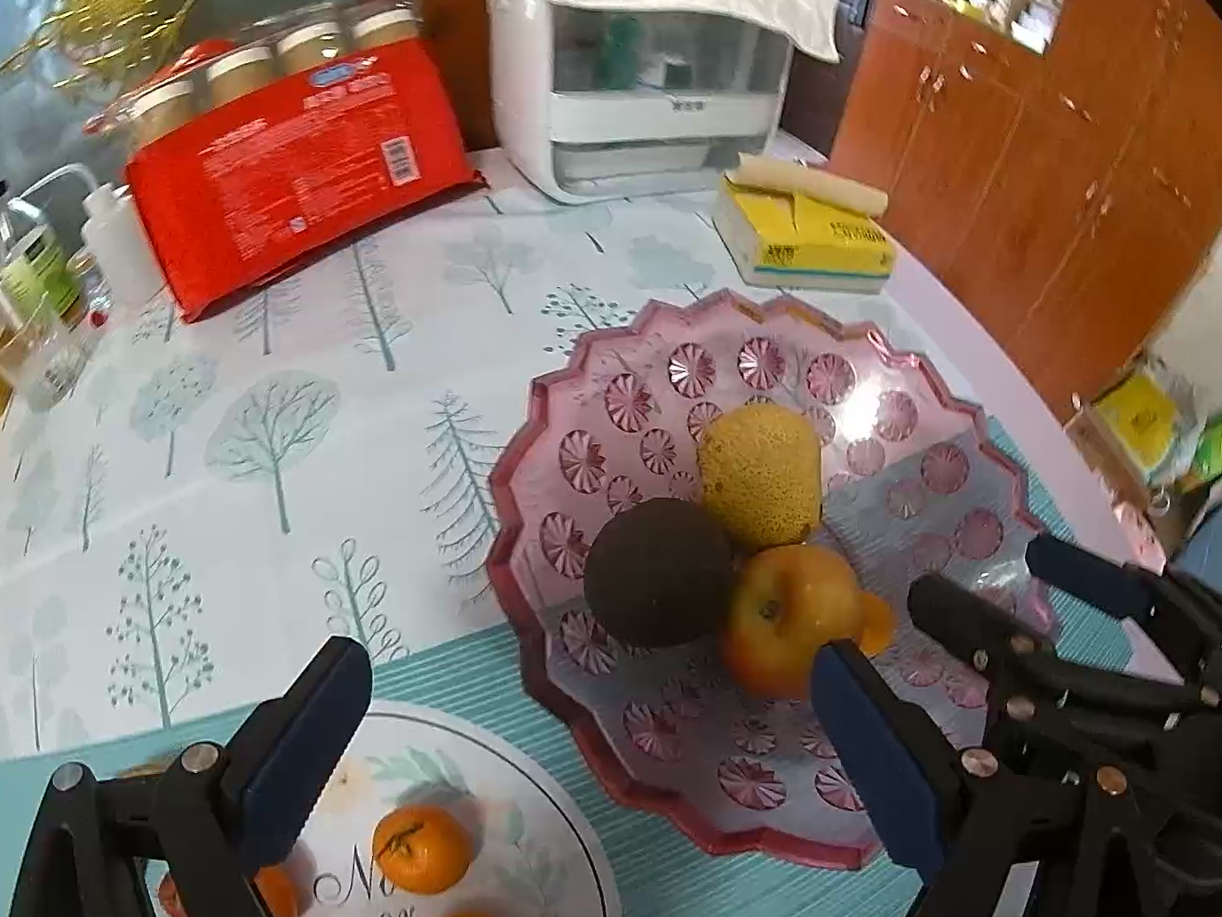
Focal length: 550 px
To set a cup at the far right of the pair in the image, next to which object should it go, the red package or the dark avocado? Answer: The dark avocado
Would the red package need a longer hook than the dark avocado to pull it in to the camera? Answer: Yes
If the gripper ignored the item closer to the image's top edge, which of the yellow pear or the small orange at pixel (878, 623) would it pick? Answer: The small orange
Would the apple need a longer hook than the red package to pull it in to the camera? Answer: No
In a mirror-image copy of this photo, is the dark avocado to the right or left of the red package? Answer: Left
